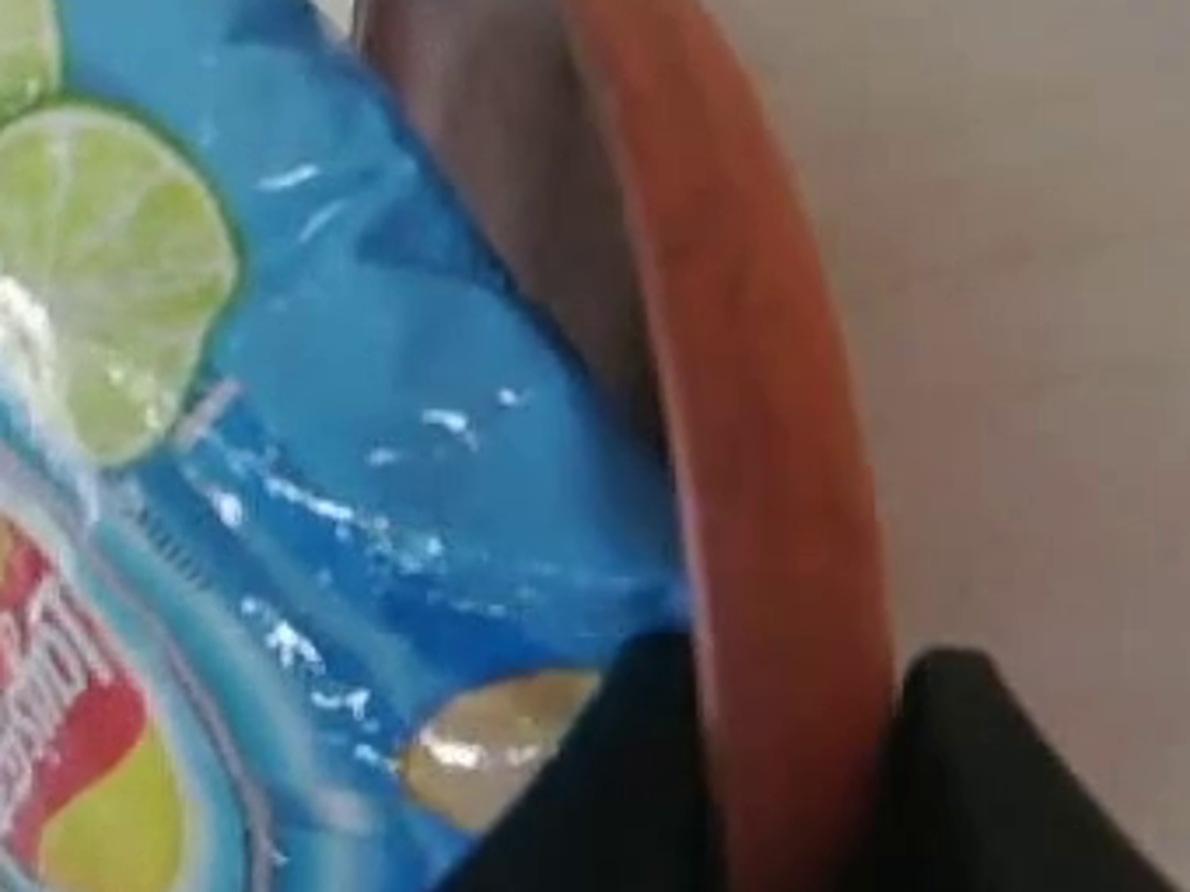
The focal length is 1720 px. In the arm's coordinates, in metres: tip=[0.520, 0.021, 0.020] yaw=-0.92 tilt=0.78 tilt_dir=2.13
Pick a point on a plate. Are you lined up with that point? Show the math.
Plate: pixel (694, 372)
Going straight down, the gripper lands at: (1120, 633)
Gap right in the image ≈ 0.003 m
Gap up in the image ≈ 0.037 m
Image right, in the arm's axes = (cos(yaw), sin(yaw)) = (cos(-0.92), sin(-0.92)) = (0.606, -0.796)
Image up, in the arm's axes = (-sin(yaw), cos(yaw)) = (0.796, 0.606)
Move = gap right * image right + gap up * image up = 0.003 * (0.606, -0.796) + 0.037 * (0.796, 0.606) = (0.031, 0.020) m
Target = tip + move = (0.520, 0.021) + (0.031, 0.020) = (0.551, 0.041) m
Distance to move = sqrt(0.031^2 + 0.020^2) = 0.037 m
Lined up (within 0.02 m)? 0.037 >= 0.02, so no
